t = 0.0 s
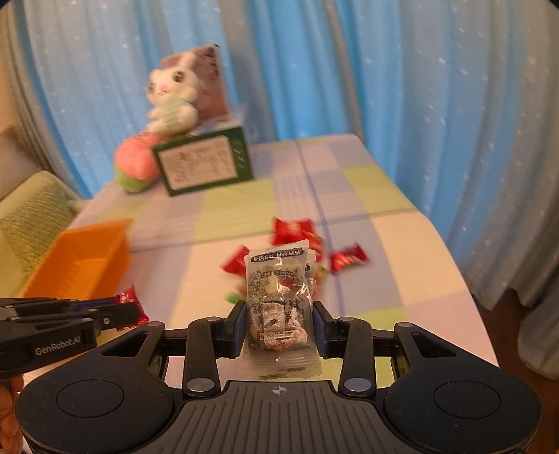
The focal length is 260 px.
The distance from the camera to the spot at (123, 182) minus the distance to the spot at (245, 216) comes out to 14 cm.
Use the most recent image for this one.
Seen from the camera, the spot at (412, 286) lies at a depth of 31 cm.
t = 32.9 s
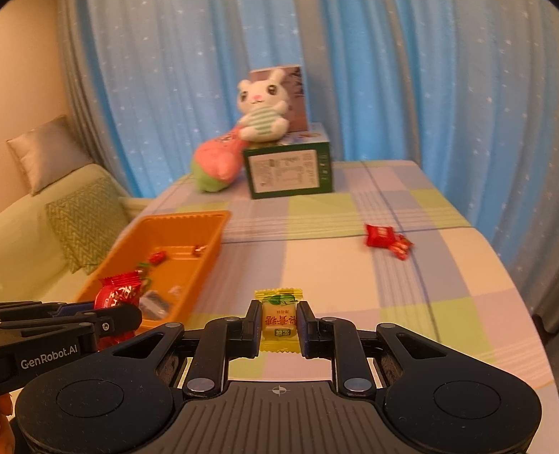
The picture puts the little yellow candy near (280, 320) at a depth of 14 cm.
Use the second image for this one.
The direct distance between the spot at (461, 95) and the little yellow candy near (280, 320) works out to 91 cm.
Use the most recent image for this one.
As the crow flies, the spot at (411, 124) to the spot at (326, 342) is 83 cm.
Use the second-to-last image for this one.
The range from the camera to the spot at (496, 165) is 69 cm.
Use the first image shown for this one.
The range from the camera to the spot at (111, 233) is 42 cm.
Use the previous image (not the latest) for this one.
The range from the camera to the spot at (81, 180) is 124 cm.
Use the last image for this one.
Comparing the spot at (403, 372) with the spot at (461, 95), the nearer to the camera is the spot at (403, 372).
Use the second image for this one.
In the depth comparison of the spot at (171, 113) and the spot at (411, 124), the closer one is the spot at (411, 124).
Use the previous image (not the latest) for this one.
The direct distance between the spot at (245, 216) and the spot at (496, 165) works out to 86 cm.
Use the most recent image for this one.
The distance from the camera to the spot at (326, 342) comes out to 9 cm.
